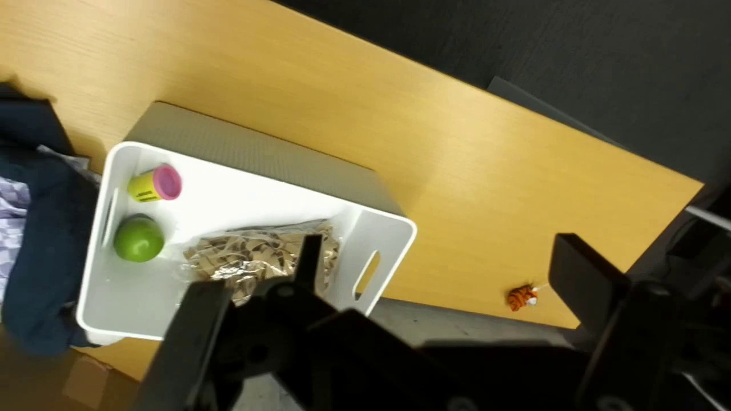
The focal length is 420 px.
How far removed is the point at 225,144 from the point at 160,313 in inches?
10.59

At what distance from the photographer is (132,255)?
0.588 metres

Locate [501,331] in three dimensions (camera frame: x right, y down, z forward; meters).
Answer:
(0.304, 0.280, 0.934)

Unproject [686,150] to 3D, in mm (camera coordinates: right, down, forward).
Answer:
(1387, -243, 1810)

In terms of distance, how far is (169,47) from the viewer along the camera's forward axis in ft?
1.729

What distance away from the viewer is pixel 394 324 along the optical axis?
80.5 centimetres

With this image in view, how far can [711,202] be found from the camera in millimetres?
2015

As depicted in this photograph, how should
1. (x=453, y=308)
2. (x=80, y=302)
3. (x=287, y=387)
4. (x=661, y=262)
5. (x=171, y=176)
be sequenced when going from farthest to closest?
(x=661, y=262), (x=453, y=308), (x=171, y=176), (x=80, y=302), (x=287, y=387)

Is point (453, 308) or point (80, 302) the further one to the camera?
point (453, 308)

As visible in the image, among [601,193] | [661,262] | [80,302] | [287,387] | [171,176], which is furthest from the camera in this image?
[661,262]

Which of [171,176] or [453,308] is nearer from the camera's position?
[171,176]

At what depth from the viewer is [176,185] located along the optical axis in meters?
0.604

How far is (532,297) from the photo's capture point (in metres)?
0.910

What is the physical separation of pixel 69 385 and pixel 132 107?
490 mm

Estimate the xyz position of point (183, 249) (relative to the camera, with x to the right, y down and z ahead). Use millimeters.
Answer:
(-292, 69, 674)

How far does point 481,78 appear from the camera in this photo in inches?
57.72

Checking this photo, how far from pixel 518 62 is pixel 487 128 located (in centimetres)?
92.4

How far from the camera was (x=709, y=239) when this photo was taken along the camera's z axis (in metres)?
2.060

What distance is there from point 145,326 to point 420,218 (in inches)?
18.16

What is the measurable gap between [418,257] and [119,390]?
60.9 centimetres

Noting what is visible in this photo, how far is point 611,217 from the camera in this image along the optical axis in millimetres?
855

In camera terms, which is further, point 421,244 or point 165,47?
point 421,244

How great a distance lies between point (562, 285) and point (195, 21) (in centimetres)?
52.7
